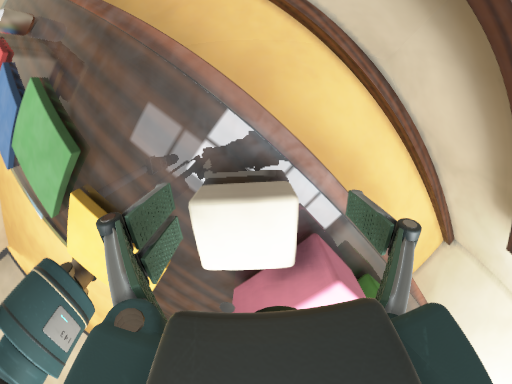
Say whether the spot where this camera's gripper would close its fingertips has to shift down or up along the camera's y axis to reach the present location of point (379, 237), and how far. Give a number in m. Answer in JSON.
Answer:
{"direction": "down", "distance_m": 0.018}

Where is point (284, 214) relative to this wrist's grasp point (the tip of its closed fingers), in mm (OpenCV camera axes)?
(24, 9, 25)

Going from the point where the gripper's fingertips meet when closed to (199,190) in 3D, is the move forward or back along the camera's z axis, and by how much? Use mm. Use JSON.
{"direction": "forward", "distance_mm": 51}

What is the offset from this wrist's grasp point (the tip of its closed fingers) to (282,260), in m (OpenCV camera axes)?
(0.026, 0.068, 0.048)

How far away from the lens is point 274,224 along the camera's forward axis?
0.671ft

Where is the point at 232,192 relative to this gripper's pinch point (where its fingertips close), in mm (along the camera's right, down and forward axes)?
(-32, -14, 38)

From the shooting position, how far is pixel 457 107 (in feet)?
1.244

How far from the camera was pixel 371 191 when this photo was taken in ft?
3.121

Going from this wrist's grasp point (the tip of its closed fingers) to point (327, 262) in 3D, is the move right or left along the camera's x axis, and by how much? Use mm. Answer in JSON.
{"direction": "right", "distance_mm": 80}

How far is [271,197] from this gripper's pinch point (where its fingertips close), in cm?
2.6

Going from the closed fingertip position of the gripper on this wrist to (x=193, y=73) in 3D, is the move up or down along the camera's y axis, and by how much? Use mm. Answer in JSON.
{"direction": "up", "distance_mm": 176}

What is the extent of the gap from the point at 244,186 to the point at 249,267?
100 mm

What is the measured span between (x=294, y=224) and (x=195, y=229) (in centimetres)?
11.0

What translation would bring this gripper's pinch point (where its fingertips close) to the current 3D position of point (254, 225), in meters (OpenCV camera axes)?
(-0.007, 0.021, 0.030)

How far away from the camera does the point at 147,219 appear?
0.124 m

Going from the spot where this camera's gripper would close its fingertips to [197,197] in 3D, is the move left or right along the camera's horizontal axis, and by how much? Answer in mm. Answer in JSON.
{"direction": "left", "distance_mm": 69}

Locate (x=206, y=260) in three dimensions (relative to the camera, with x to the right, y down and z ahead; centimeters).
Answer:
(-6.1, 8.4, 22.2)

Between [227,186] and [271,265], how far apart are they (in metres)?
0.111

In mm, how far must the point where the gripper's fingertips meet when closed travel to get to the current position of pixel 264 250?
67

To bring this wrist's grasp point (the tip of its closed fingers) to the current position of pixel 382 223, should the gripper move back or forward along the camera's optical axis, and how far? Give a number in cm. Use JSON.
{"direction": "back", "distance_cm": 5.9}
